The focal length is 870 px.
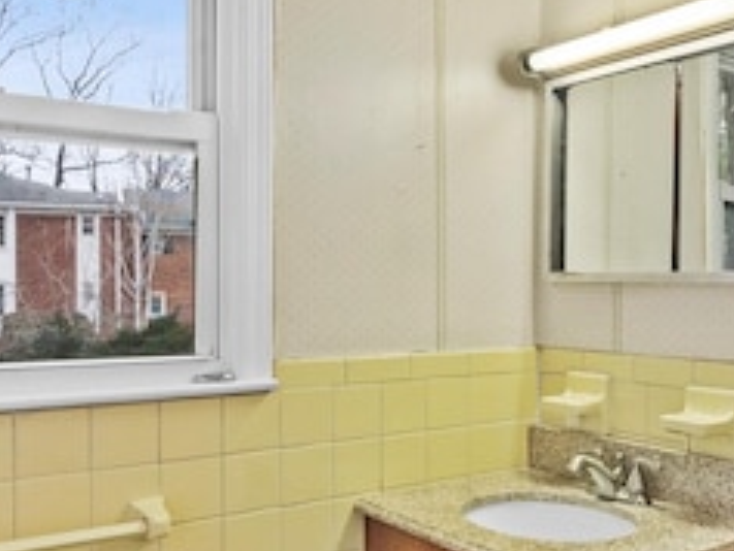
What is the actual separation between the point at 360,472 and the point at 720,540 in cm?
76

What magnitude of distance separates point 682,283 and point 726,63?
0.45 meters

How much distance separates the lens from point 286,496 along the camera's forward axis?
5.87 feet

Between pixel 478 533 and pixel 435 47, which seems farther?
pixel 435 47

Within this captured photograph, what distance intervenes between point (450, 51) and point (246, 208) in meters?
0.64

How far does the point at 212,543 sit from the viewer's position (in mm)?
1715

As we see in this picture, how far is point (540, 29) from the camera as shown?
217 cm

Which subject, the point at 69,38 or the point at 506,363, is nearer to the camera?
the point at 69,38

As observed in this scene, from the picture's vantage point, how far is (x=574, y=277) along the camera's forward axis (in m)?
2.01

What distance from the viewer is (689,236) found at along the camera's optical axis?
5.74ft

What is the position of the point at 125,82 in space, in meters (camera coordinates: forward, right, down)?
(1.78, -0.45, -0.37)

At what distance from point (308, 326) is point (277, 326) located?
70 millimetres

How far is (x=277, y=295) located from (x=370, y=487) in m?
0.46

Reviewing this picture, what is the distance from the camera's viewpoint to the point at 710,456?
65.7 inches

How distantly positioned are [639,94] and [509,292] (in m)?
0.56

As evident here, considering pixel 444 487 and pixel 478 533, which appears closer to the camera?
pixel 478 533

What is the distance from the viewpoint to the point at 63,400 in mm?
1594

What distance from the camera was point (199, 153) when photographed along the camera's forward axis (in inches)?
71.3

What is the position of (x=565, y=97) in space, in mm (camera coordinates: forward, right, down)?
(2081, 485, -426)

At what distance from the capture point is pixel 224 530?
1.73 m

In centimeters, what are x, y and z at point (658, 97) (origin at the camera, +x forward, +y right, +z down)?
(183, 63, -38)
